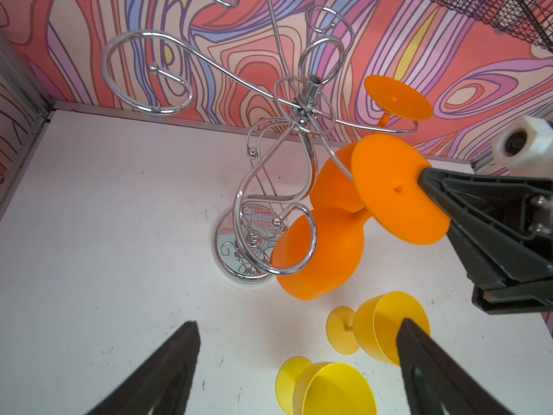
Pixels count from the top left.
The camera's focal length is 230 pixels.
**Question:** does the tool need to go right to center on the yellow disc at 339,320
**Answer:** yep

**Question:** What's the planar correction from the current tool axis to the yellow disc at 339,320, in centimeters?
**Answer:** right by 8.9, then down by 29.2

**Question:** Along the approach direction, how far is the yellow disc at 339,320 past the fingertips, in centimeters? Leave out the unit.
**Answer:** 23.7

